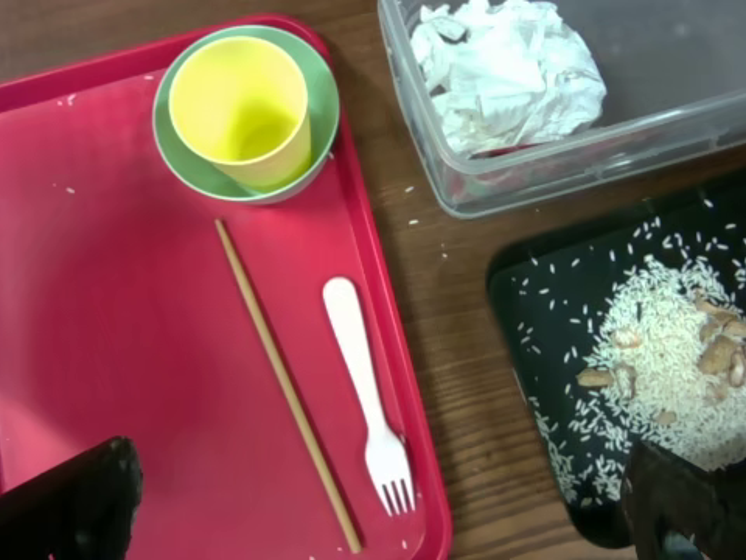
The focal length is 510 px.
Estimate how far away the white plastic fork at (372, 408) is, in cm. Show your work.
Actual span ≈ 15.8 cm
Edges: (338, 277), (400, 513)
Apparent span = √((400 - 338)² + (513 - 277)²) = 244 px
Distance from the camera = focal length × actual span / apparent span = 510 × 15.8 / 244 = 33.0 cm
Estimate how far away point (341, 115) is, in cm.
35.0
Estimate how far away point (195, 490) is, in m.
0.33
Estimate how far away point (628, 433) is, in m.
0.33
